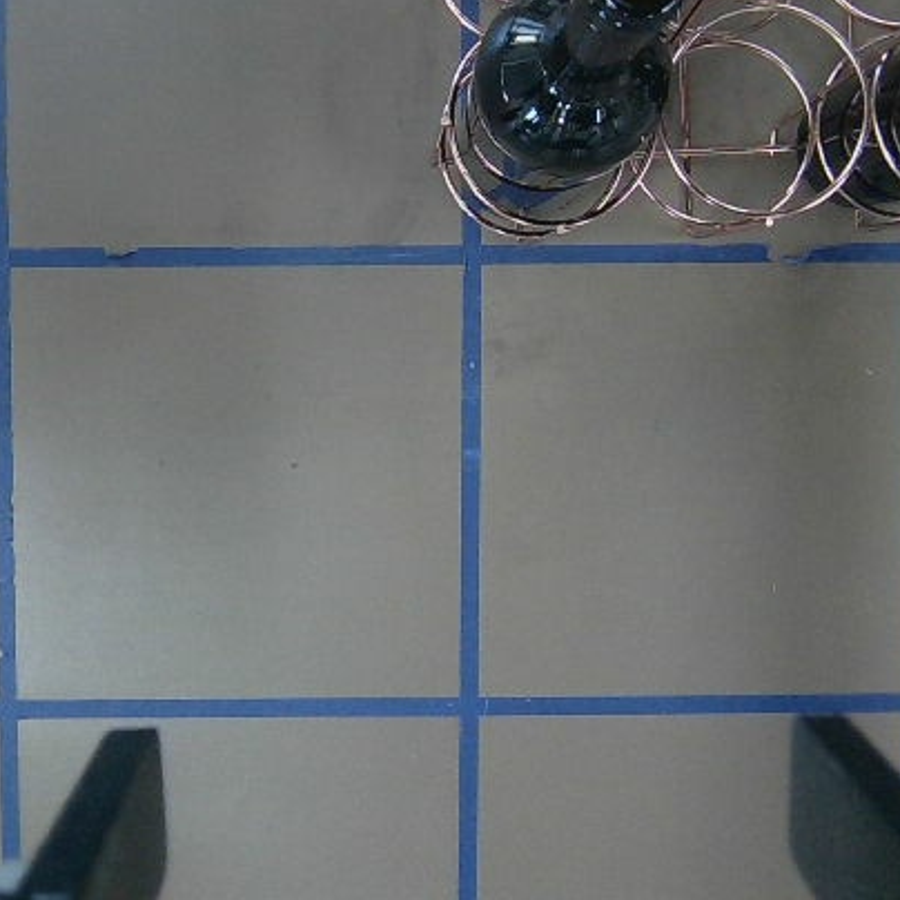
Input: Compared with the jaws, is the bottle located at (573,59) on the left or the right?
Output: right
Input: Please report the distance between the lens and the bottle located at (573,59). Answer in cm.
Output: 34.0 centimetres
Input: Please tell me how far I should go up or down in the gripper's frame to center on the bottle located at (573,59). Answer in cm.
Output: 14.3 centimetres up
